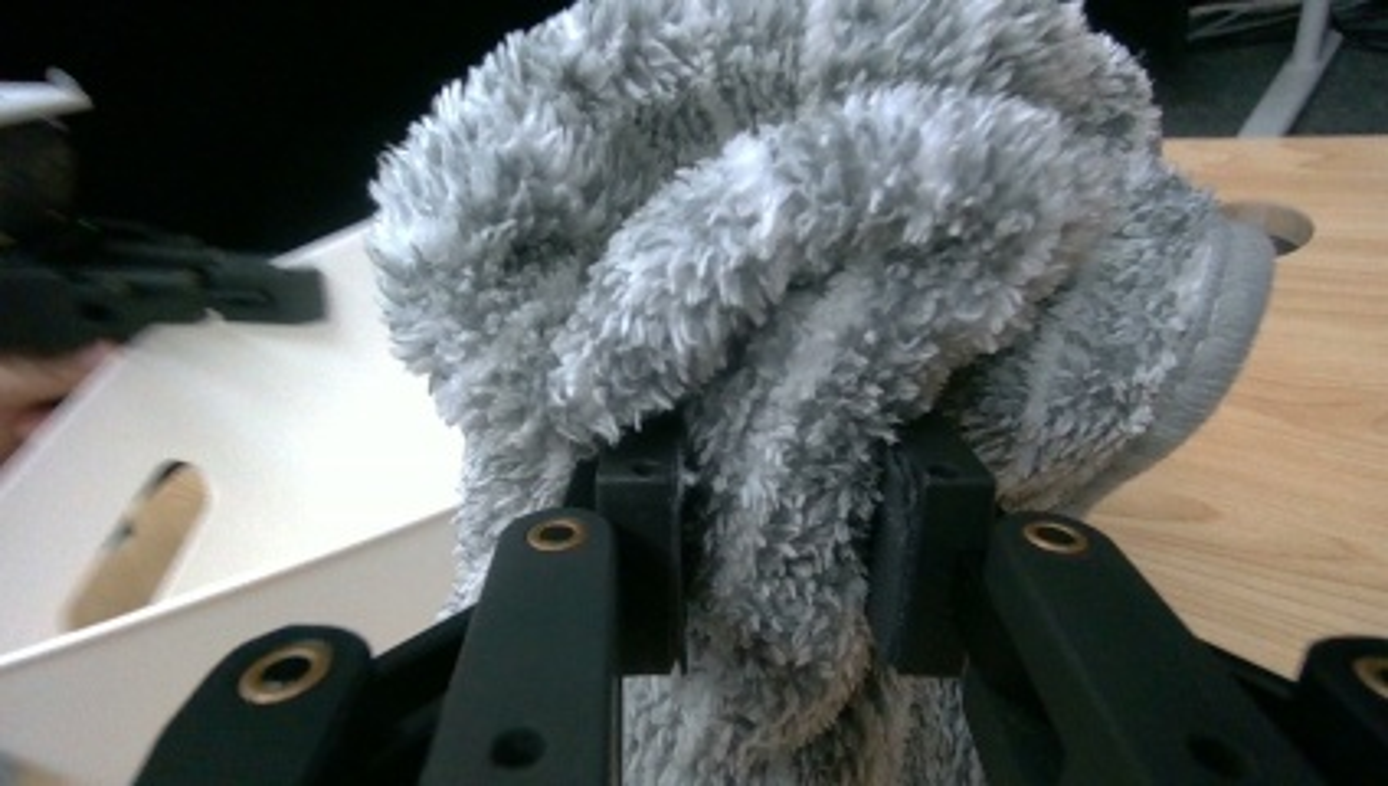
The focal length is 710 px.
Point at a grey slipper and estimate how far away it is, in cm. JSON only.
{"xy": [787, 280], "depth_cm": 7.6}
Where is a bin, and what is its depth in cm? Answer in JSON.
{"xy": [247, 456], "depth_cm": 30.4}
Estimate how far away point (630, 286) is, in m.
0.077
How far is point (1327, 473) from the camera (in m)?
0.233
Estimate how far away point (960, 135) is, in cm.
7.3
